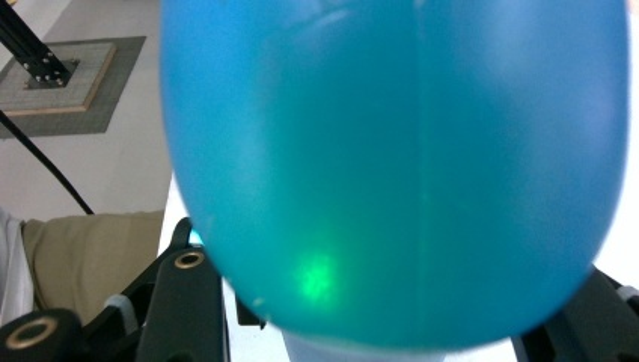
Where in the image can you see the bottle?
[400,165]

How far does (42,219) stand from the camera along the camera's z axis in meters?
1.00

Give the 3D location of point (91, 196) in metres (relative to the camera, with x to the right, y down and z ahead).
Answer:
(-0.728, 0.049, 1.041)

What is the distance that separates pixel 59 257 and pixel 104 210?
0.76 meters

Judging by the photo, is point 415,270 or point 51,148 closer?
point 415,270

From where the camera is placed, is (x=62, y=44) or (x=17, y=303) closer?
(x=17, y=303)

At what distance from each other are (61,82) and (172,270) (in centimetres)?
161.1

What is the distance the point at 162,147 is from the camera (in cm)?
114.5

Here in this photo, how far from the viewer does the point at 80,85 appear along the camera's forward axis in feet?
4.24

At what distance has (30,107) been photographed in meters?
1.23

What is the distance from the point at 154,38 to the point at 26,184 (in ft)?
2.70

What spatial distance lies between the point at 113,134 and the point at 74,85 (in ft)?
1.08

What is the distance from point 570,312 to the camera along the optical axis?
6.4 centimetres

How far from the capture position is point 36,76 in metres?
1.24

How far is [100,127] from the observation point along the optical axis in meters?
1.21

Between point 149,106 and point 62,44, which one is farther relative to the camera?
point 62,44

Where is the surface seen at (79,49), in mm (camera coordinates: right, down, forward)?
(-1054, -585, 1430)

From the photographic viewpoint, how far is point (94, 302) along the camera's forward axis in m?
0.33
